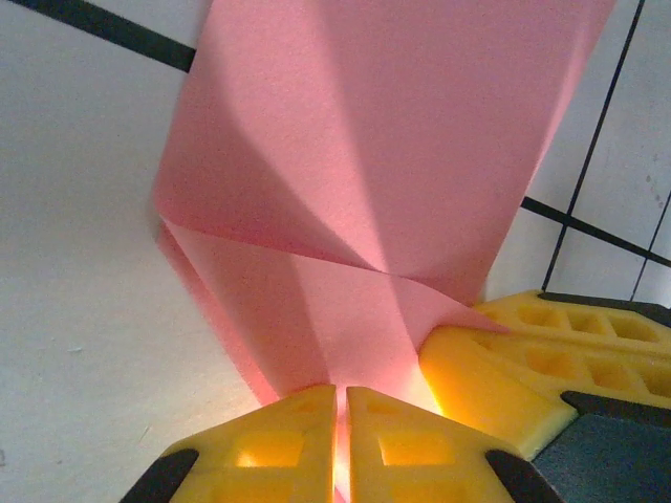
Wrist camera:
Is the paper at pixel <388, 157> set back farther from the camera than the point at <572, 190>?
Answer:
No.
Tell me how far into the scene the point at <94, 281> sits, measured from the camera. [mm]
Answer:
Approximately 68 mm.
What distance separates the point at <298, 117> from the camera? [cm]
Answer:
Its depth is about 8.1 cm.
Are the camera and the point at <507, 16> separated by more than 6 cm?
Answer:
Yes.
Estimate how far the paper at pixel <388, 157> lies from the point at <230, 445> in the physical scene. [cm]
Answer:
Roughly 6.8 cm.
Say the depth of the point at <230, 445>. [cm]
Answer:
The depth is 6.5 cm.
